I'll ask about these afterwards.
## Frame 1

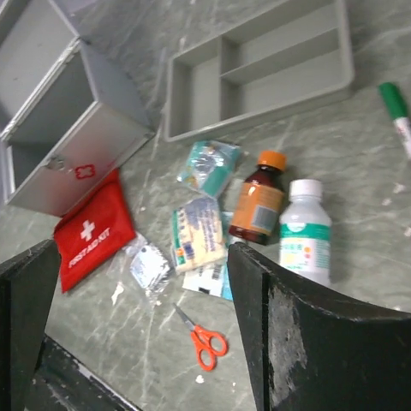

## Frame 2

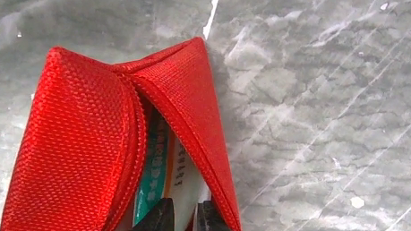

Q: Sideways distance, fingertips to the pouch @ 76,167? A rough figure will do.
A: Left by 3 cm.
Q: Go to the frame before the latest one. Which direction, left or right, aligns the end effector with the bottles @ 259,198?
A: Right.
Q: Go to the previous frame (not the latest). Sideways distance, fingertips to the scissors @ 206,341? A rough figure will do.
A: Right by 6 cm.
